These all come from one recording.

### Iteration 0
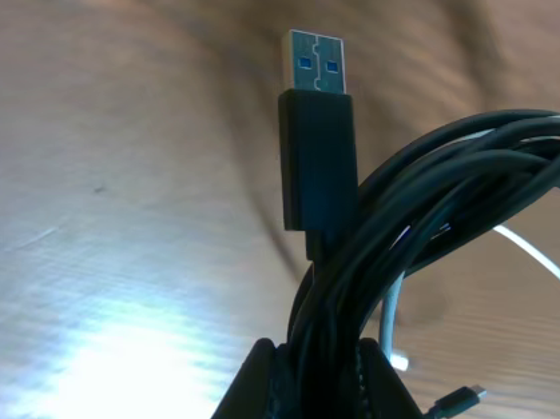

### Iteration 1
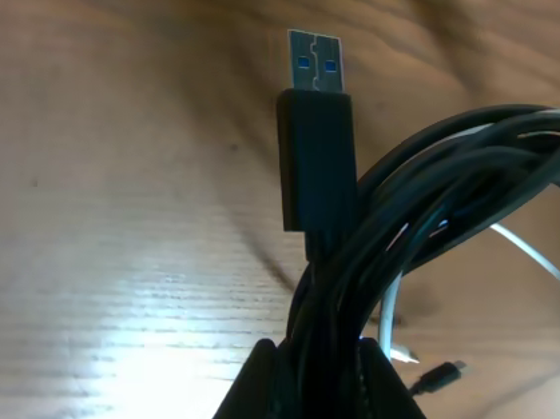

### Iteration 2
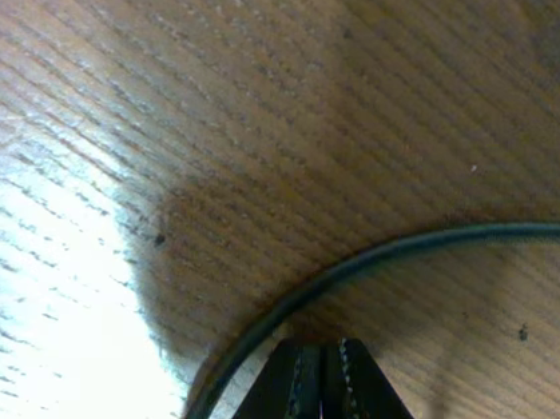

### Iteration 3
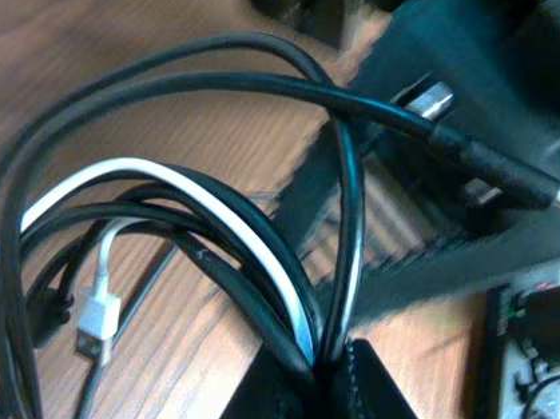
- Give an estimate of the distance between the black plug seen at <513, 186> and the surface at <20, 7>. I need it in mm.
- 309 mm
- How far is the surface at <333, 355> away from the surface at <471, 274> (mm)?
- 36 mm
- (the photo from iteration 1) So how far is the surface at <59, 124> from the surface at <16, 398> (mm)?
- 130 mm
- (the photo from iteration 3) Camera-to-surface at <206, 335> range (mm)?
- 256 mm
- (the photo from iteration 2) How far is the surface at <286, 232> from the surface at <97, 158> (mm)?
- 38 mm
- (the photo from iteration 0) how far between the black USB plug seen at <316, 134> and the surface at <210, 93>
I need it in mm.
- 132 mm
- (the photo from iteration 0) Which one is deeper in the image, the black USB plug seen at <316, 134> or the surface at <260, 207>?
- The surface at <260, 207>
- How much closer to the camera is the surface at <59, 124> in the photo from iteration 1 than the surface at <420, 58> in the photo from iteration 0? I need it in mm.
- 36 mm
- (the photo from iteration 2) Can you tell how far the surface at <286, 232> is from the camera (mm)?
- 90 mm
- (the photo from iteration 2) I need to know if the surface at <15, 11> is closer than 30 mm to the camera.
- No
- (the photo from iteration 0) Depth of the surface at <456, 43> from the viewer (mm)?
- 241 mm
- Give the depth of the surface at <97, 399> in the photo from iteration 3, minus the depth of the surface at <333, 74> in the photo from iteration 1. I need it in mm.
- 119 mm
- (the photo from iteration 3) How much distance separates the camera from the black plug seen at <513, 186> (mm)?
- 82 mm
